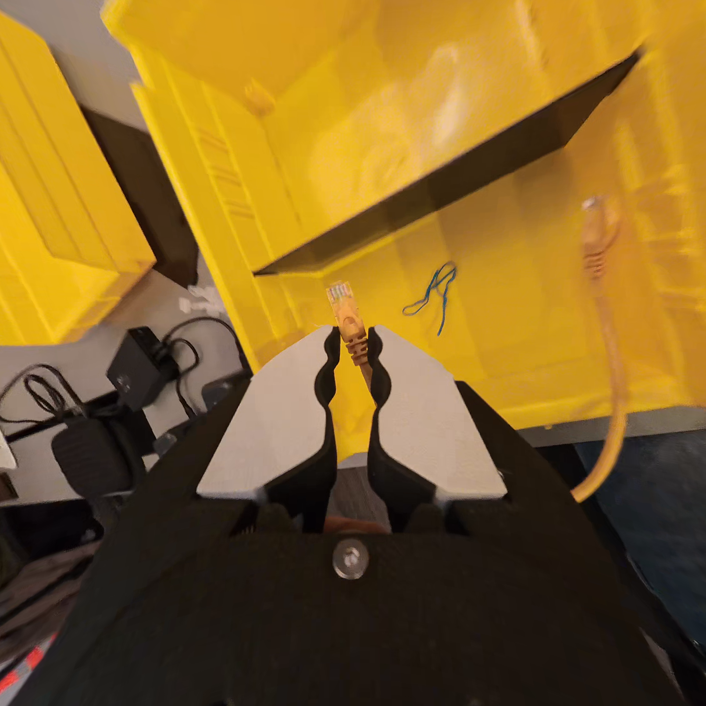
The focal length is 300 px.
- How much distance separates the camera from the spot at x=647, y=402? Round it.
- Its depth is about 15 cm.
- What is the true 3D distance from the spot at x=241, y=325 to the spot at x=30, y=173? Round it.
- Close to 27 cm.
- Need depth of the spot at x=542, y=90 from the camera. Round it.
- The depth is 17 cm.
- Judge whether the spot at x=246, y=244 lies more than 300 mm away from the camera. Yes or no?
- no
